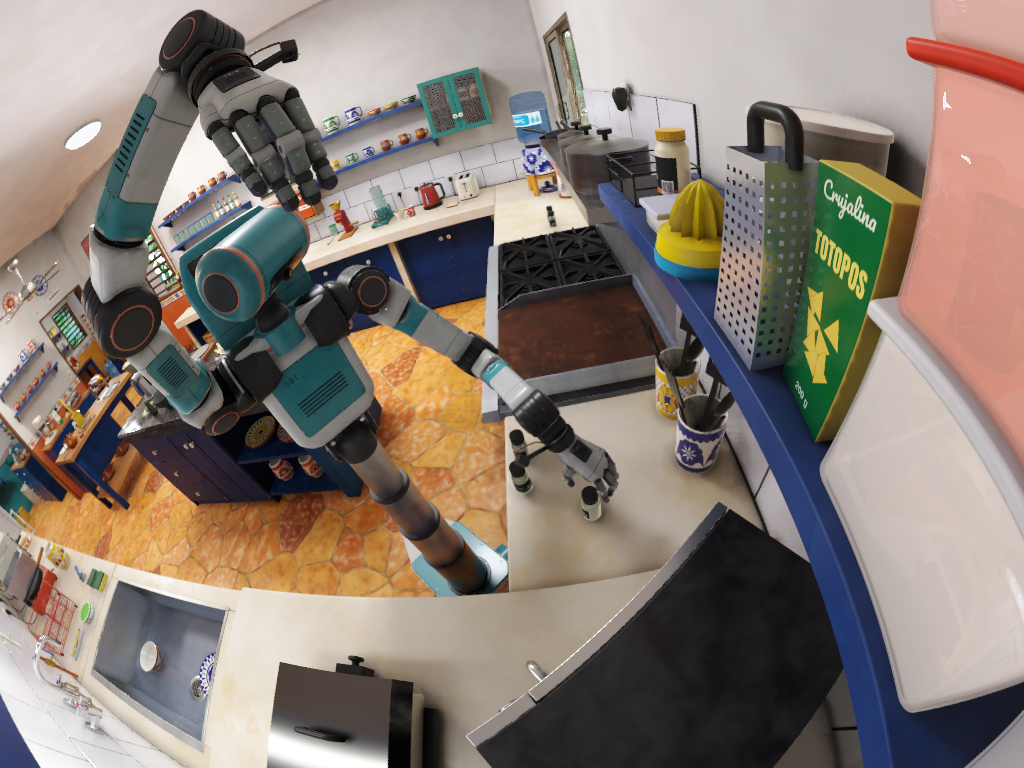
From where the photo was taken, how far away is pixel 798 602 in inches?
15.03

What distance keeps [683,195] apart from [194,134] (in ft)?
15.285

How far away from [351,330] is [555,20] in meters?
3.239

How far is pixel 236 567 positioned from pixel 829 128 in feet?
10.148

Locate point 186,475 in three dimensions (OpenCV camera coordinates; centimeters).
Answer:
(-236.4, 66.5, 218.9)

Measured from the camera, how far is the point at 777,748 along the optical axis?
0.835 ft

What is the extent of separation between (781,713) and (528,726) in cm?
31.5

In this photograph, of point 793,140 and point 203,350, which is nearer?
point 793,140

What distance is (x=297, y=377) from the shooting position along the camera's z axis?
0.709m

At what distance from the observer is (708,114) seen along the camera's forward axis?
2.086ft

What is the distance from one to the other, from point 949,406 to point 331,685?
908 mm

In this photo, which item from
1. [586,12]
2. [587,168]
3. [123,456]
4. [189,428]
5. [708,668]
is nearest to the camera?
[708,668]

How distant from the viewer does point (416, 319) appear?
2.837 feet

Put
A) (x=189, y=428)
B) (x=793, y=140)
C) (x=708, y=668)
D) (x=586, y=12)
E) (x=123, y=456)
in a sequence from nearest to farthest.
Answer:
1. (x=793, y=140)
2. (x=708, y=668)
3. (x=586, y=12)
4. (x=189, y=428)
5. (x=123, y=456)

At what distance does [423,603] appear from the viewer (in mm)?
793

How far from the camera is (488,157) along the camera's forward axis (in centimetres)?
316.9

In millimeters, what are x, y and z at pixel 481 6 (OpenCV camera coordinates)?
(-247, -3060, 2223)

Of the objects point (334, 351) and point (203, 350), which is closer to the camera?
point (334, 351)

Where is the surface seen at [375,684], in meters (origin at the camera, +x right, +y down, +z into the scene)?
(-0.249, 0.549, 0.559)

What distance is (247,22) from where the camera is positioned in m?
1.719

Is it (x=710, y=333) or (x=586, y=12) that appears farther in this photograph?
(x=586, y=12)

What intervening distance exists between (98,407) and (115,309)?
180.75 inches

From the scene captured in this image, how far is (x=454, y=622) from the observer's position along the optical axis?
748mm
